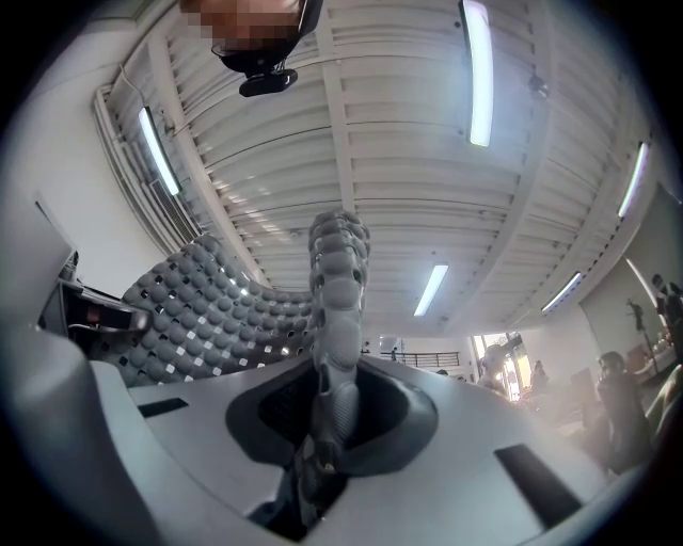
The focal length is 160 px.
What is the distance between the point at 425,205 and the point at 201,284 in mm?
1767

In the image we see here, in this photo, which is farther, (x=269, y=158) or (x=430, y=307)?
(x=430, y=307)

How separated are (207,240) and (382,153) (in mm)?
1475

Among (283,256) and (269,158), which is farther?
(283,256)

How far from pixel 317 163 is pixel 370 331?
3083 millimetres

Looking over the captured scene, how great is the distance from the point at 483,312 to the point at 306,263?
3.586 m

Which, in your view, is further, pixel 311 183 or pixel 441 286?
pixel 441 286

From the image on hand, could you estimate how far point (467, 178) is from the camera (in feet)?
3.747

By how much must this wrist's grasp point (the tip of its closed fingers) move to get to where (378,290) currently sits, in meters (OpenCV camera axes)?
(0.604, 0.205, 2.410)

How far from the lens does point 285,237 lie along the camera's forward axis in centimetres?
195.2

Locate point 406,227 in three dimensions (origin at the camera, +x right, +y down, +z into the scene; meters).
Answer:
(0.711, -0.512, 1.646)

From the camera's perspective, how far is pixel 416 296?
2524mm

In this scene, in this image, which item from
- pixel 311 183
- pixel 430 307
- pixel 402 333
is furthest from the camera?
pixel 402 333

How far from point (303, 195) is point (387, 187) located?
839mm

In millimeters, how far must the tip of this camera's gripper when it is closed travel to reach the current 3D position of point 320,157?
1587

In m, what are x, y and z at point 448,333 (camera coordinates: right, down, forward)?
(2.311, 1.261, 2.955)

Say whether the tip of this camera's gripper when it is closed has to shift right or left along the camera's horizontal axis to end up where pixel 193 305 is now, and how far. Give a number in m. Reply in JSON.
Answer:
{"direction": "left", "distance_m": 0.209}

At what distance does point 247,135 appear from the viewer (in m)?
1.093

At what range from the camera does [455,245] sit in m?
1.699

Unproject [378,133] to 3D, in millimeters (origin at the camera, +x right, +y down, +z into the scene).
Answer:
(305, -1149, 1045)

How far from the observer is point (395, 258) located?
1.985 m

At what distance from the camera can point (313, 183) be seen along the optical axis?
143.3cm

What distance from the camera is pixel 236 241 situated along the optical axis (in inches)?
77.57

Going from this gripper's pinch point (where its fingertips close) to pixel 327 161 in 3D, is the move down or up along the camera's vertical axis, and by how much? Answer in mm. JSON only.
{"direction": "up", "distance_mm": 1067}

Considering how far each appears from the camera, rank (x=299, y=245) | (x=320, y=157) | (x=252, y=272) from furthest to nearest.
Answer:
(x=252, y=272)
(x=299, y=245)
(x=320, y=157)

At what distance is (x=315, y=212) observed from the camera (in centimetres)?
166.5

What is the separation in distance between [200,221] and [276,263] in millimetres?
1350
